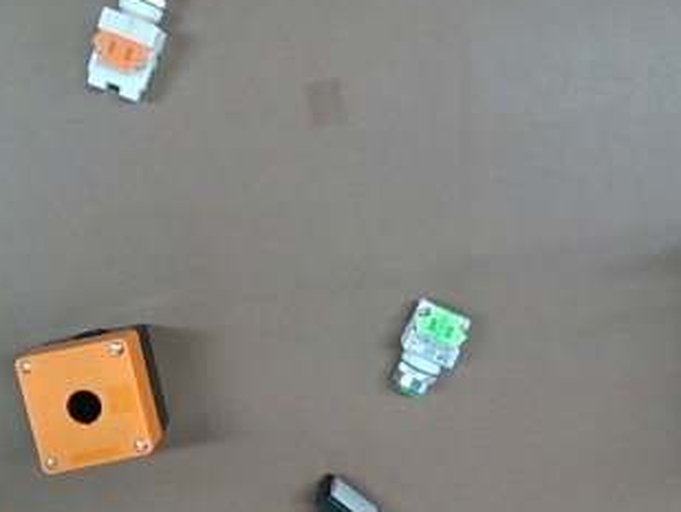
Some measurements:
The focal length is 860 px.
Input: Guess how far the spot at 1,113 is from the lens. In millimeters, please. Number only.
Output: 584
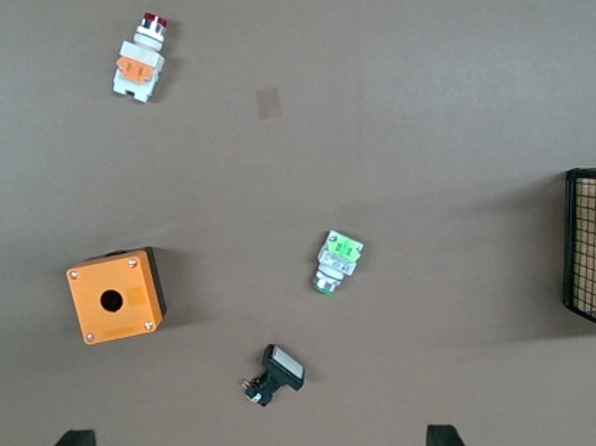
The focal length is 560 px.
Input: Guess how far the spot at 418,139 is from the lens. In millimeters, please. Number only.
Output: 596
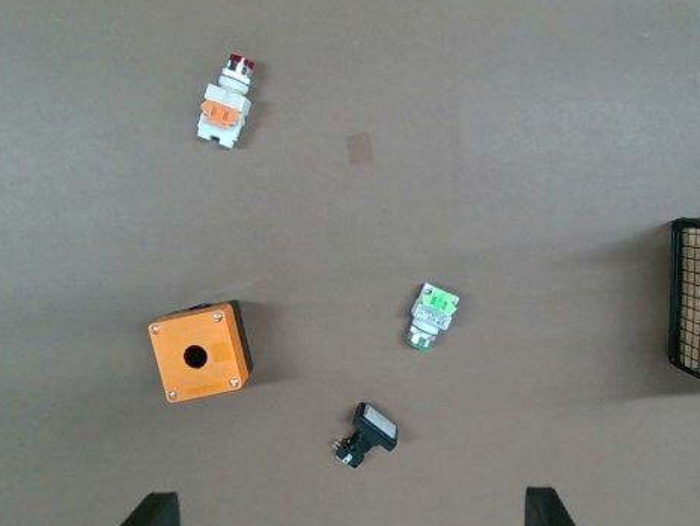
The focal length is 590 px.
Input: Guess how far the spot at 578,421 is from the lens. In millimeters, please. Number only.
Output: 611
